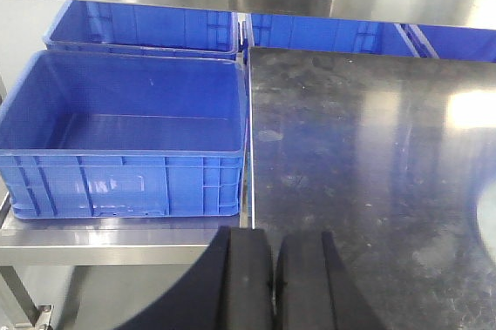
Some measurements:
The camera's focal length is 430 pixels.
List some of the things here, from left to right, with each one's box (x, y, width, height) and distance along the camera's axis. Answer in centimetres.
1. blue plastic crate: [44, 1, 195, 59], 114.5 cm
2. blue plastic crate: [252, 14, 161, 43], 107.9 cm

